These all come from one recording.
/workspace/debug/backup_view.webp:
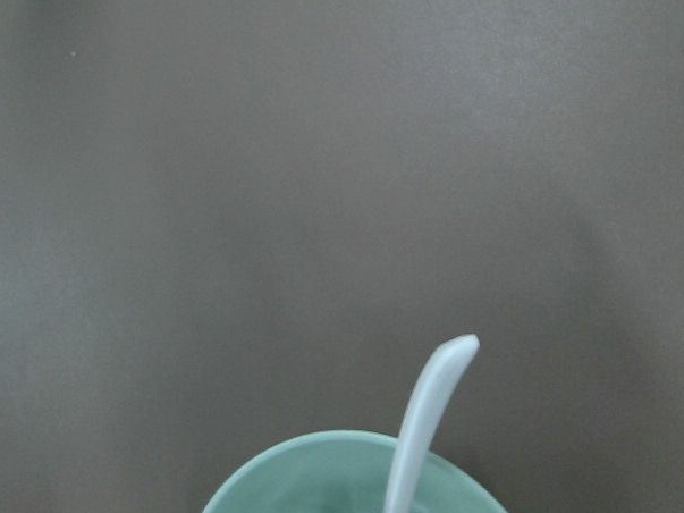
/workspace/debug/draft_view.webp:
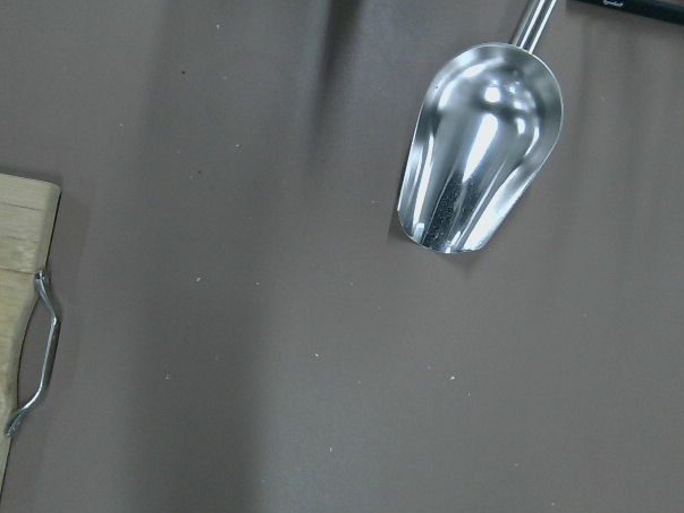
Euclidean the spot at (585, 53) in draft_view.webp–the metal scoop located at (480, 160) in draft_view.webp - 0.134 metres.
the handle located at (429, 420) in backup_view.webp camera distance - 0.173 metres.
